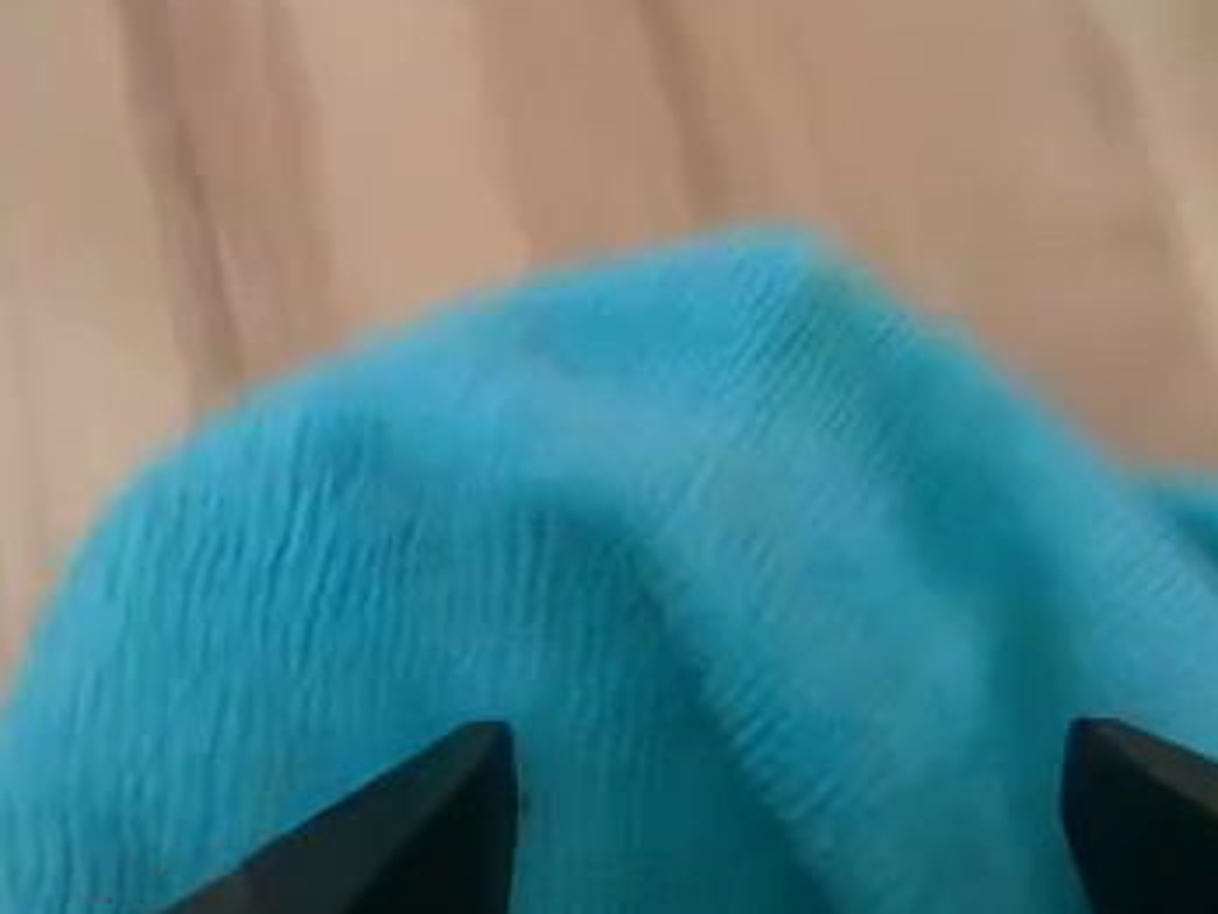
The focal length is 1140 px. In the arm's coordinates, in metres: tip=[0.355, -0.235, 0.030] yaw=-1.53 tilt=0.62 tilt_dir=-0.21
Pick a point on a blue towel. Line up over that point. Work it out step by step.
Blue towel: at (743, 618)
Where the gripper would land: (784, 790)
Gap right in the picture ≈ -0.004 m
Gap up in the picture ≈ 0.016 m
Picture right, in the arm's axes = (cos(yaw), sin(yaw)) = (cos(-1.53), sin(-1.53)) = (0.041, -0.999)
Picture up, in the arm's axes = (-sin(yaw), cos(yaw)) = (0.999, 0.041)
Move = gap right × picture right + gap up × picture up = -0.004 × (0.041, -0.999) + 0.016 × (0.999, 0.041) = (0.016, 0.005) m
Goal = tip + move = (0.355, -0.235) + (0.016, 0.005) = (0.371, -0.230) m
Distance to move = √(0.016² + 0.005²) = 0.017 m
Lined up before the move (within 0.02 m)? 0.017 < 0.02, so yes
